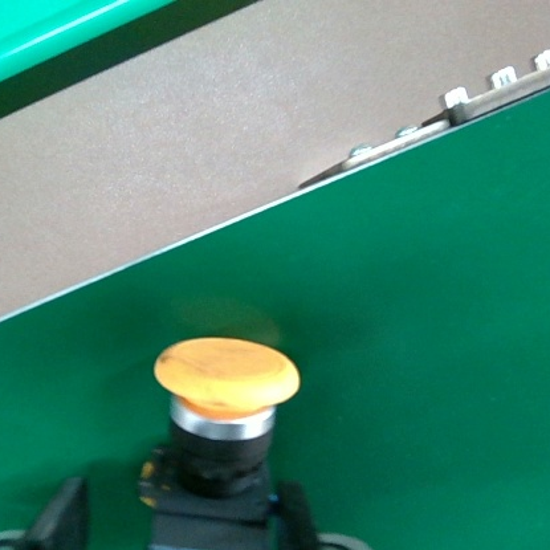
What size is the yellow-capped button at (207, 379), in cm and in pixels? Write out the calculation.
Physical size ≈ 3.6 cm
Opposite edges: (158, 379), (298, 379)
Size in the image = 298 - 158 = 140 px
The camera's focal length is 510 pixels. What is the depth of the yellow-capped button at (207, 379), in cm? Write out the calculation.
Depth = focal length * physical size / size in the image = 510 * 3.6 / 140 = 13.1 cm
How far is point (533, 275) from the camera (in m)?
0.151
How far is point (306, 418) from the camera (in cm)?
15.9
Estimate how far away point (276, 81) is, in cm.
20.8
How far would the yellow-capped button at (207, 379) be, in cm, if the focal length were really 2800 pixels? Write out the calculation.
Depth = focal length * physical size / size in the image = 2800 * 3.6 / 140 = 72.0 cm
